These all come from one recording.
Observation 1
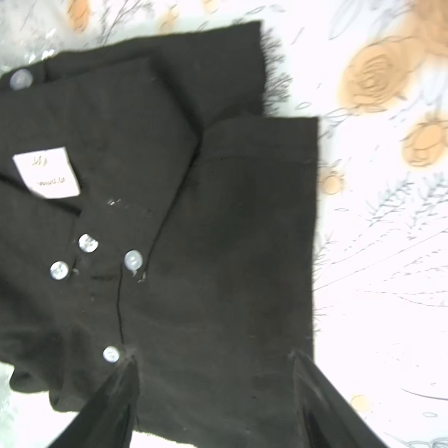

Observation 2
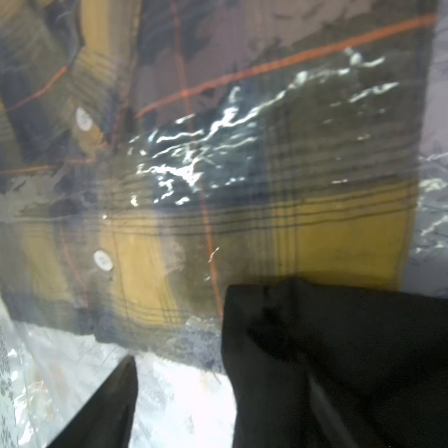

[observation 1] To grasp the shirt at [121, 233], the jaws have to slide left.
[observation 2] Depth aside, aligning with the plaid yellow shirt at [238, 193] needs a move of 0 inches right and 2 inches up.
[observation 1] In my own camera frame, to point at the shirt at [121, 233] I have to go up.
